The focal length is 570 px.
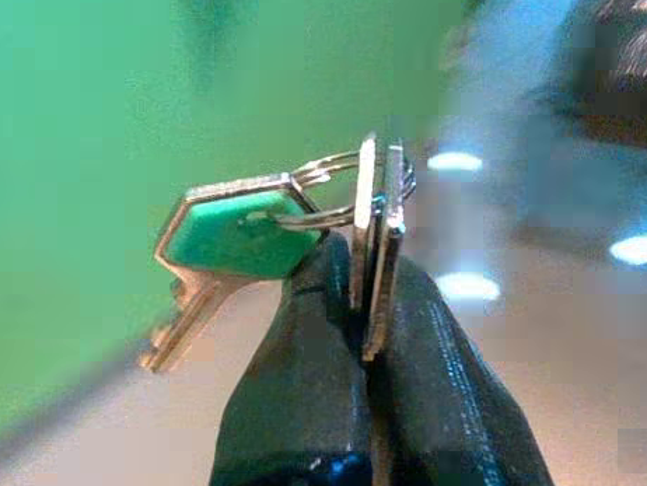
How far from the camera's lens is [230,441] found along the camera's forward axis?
2.50 inches

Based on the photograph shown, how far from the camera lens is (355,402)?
6.4 centimetres

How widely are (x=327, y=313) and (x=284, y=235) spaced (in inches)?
0.71

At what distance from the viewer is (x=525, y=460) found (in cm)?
6.2

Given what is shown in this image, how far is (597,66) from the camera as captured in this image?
30.87 inches

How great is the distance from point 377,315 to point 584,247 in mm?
775

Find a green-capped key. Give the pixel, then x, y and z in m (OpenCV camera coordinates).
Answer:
(228, 243), at (-0.015, 0.000, 0.088)

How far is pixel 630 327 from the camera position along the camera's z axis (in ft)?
2.311

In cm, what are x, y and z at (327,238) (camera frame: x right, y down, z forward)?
(0.1, -0.1, 9.5)

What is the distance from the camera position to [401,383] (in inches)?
2.61

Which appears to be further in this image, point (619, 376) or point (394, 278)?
point (619, 376)

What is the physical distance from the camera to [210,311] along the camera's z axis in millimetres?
95

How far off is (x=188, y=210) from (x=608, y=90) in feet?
2.758

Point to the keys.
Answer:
[370,234]

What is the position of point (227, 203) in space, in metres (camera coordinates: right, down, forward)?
(-0.014, -0.006, 0.087)

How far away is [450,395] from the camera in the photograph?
2.48 inches
